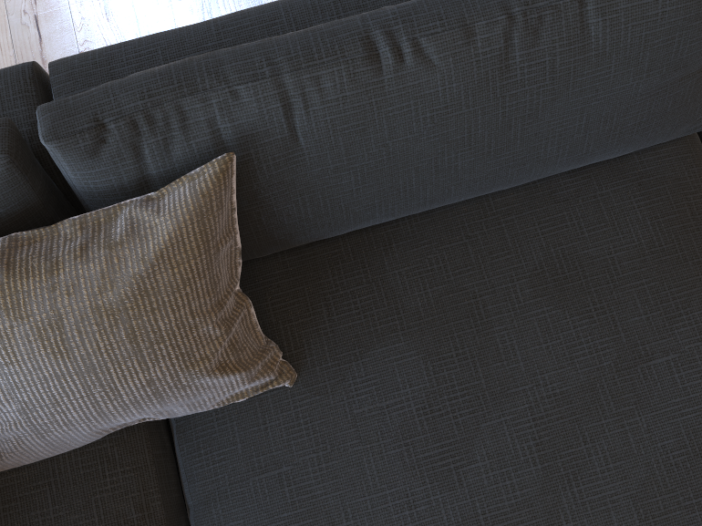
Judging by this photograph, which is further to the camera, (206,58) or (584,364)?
(584,364)

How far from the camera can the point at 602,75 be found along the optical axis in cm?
108

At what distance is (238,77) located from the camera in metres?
1.00

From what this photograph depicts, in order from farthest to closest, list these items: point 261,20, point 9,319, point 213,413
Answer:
point 213,413 > point 261,20 > point 9,319

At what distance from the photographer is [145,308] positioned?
1014 millimetres

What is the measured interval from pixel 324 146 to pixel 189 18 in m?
0.89

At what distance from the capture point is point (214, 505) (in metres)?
1.19

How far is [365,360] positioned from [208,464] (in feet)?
0.91

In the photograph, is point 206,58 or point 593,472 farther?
point 593,472

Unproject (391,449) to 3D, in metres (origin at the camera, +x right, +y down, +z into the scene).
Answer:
(0.06, 0.27, 1.17)

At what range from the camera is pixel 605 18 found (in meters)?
1.03

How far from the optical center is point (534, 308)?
1.22 meters

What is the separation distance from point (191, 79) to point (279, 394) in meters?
0.48

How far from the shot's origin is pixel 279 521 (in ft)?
3.80

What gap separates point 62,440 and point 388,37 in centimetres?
70

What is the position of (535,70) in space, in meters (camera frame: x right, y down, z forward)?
(0.24, -0.25, 1.05)

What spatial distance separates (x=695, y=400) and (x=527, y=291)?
0.93ft

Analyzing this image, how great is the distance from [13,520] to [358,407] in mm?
520

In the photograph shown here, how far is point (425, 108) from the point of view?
105 centimetres

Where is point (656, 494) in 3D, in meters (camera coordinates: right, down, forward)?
(0.43, 0.33, 1.14)

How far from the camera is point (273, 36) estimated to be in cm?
112

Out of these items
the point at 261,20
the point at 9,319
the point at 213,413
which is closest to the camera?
the point at 9,319

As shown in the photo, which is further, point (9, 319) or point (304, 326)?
point (304, 326)
